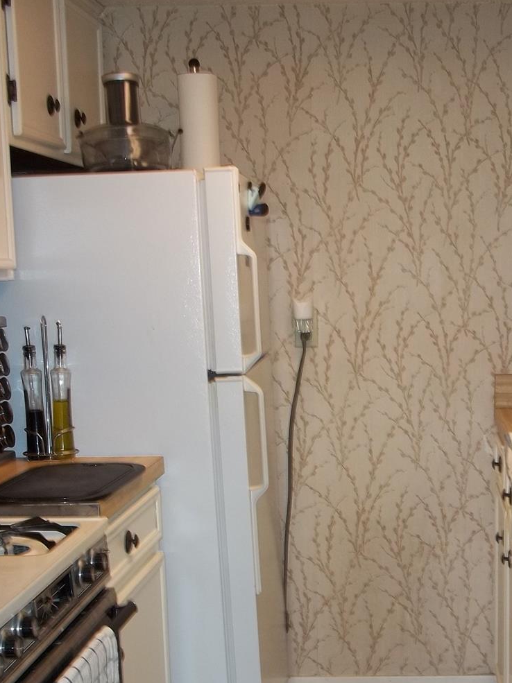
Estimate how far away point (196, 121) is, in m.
2.935
